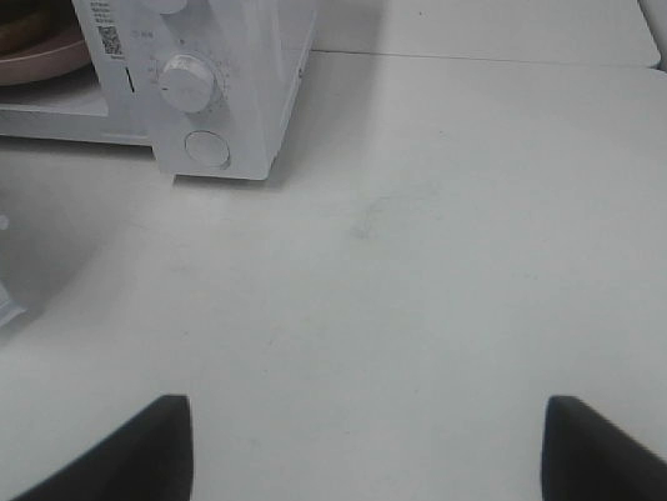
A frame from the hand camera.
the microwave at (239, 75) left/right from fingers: 0.087 metres left
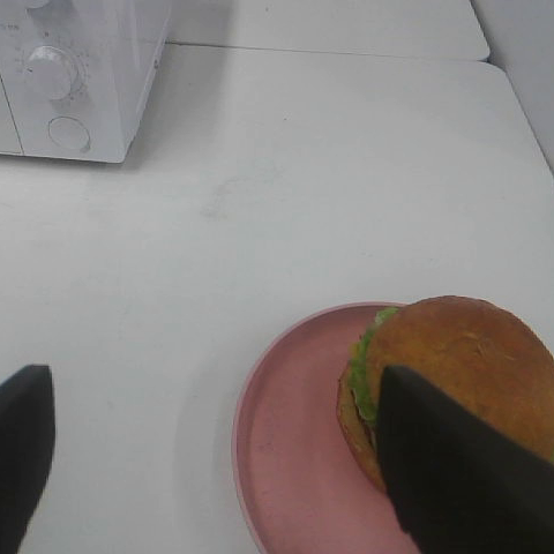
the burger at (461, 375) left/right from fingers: 0.105 metres right
